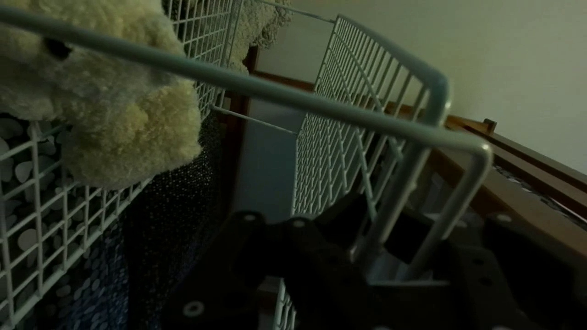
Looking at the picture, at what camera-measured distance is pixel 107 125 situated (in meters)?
0.201

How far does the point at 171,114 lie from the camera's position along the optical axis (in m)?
0.224

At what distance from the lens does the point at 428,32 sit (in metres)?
1.172

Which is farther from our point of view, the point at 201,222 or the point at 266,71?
the point at 266,71

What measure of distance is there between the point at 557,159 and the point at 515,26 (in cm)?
53.9

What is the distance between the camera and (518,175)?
27.18 inches

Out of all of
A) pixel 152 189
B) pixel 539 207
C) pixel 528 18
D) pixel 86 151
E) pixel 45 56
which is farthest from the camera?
pixel 528 18

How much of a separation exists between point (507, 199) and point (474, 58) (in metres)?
0.893

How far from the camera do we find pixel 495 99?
123.5cm

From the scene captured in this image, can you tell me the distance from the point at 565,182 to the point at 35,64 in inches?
33.64

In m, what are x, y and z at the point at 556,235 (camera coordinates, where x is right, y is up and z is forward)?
(0.306, -0.081, 0.397)

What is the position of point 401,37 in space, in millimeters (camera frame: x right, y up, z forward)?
(368, 454, 1180)

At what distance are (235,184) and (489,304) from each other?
4.265ft

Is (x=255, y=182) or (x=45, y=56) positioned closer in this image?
(x=45, y=56)

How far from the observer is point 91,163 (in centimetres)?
22.3

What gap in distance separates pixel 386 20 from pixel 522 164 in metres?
0.680

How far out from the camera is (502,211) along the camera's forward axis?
47.0cm

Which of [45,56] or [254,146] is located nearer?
[45,56]

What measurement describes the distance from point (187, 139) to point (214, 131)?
70.5 cm

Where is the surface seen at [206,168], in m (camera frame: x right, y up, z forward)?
(-0.208, -0.005, 0.782)

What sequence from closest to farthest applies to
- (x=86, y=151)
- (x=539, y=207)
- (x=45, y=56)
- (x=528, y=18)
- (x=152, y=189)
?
(x=45, y=56) < (x=86, y=151) < (x=539, y=207) < (x=152, y=189) < (x=528, y=18)

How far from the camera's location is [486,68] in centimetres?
120.4

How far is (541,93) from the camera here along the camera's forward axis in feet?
4.024
